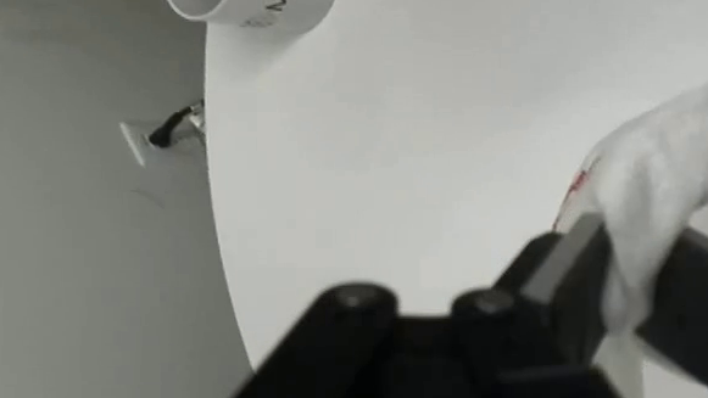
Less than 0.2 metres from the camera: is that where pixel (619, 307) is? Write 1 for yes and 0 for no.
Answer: 1
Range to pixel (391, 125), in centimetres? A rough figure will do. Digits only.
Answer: 63
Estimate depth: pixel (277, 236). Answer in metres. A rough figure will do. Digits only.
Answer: 0.72
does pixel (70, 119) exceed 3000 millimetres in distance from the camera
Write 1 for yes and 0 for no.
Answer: 0
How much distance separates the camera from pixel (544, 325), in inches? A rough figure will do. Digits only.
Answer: 5
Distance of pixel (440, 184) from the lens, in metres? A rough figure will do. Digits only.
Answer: 0.61
